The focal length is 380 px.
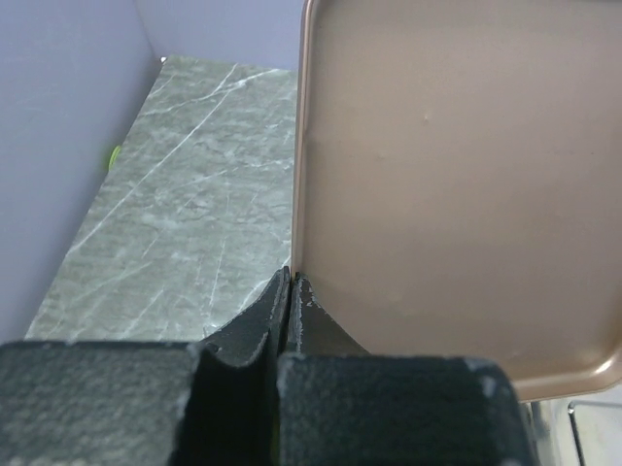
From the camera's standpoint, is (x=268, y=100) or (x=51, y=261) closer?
(x=51, y=261)

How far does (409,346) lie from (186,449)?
15.8cm

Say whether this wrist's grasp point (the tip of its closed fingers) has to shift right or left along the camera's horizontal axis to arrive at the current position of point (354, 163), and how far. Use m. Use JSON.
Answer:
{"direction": "right", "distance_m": 0.022}

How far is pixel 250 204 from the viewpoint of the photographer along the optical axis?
1.630 ft

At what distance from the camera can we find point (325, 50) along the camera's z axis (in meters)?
0.125

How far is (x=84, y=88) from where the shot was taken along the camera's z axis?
47.5cm

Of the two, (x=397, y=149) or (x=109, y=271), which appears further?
(x=109, y=271)

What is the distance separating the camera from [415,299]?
167mm

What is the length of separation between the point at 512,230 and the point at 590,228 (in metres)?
0.039

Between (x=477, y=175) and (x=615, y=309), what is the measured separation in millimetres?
115

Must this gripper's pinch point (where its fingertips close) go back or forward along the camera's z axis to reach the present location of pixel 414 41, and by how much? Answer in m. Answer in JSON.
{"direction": "back", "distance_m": 0.022}

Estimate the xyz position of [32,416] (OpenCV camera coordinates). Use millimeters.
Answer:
(-22, 14, 30)

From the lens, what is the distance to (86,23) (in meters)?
0.464

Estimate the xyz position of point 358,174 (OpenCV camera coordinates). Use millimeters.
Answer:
(18, -23, 141)

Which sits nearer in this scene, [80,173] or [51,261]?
[51,261]

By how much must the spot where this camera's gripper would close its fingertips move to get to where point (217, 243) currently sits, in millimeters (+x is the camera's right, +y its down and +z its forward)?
(-108, -8, 322)

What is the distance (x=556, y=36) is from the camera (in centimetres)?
13.4

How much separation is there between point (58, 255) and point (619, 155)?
532 mm

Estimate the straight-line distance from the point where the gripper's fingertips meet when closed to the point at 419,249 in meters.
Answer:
0.053

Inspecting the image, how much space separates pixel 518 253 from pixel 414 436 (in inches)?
6.33

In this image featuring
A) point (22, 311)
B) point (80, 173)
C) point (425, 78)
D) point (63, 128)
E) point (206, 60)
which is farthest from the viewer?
point (206, 60)

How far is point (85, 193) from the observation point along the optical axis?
499mm

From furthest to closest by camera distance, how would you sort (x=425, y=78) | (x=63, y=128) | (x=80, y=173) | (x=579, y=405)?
(x=80, y=173), (x=63, y=128), (x=579, y=405), (x=425, y=78)

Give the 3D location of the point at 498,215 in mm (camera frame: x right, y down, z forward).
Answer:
(78, -9, 157)

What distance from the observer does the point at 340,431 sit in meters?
0.030

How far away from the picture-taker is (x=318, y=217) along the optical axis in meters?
0.145

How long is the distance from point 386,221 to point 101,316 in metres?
0.396
